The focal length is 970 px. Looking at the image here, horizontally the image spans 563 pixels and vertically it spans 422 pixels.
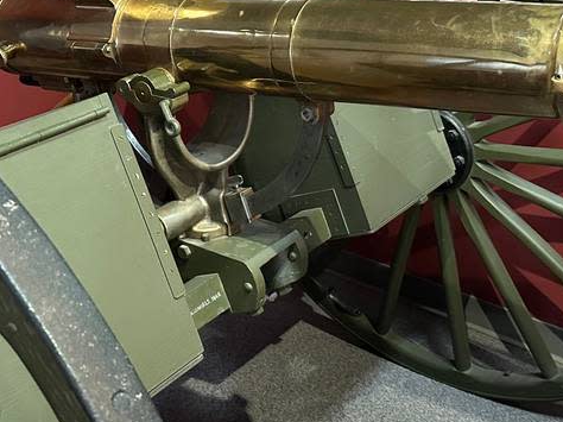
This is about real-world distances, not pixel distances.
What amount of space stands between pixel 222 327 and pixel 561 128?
1098 millimetres

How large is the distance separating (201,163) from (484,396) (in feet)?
3.55

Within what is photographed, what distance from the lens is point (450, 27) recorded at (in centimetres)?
131

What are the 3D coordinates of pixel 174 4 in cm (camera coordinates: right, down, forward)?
(-18, -35, 163)

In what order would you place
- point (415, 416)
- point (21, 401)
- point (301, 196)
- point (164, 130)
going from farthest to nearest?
1. point (415, 416)
2. point (301, 196)
3. point (164, 130)
4. point (21, 401)

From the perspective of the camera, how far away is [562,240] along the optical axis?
8.10 feet

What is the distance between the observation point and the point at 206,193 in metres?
1.82

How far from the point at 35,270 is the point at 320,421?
1782 mm

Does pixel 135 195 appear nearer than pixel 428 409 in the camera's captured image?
Yes

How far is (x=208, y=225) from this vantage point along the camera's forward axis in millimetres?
1825

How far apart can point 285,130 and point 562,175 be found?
80 cm

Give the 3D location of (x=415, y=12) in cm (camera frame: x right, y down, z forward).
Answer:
(19, -28, 136)

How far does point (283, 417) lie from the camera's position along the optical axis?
2409 millimetres

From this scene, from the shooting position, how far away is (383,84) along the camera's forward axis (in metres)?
1.40

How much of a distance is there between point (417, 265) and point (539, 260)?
0.55 m

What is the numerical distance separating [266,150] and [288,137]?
6 centimetres

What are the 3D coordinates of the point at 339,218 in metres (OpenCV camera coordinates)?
(0.12, 0.01, 1.97)

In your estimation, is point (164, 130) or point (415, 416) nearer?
point (164, 130)

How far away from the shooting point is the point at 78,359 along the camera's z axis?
0.68 metres

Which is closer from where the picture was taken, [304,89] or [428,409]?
[304,89]

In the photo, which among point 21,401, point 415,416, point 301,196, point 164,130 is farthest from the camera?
point 415,416

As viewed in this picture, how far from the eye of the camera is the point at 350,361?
2.62m

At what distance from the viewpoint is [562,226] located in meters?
2.46
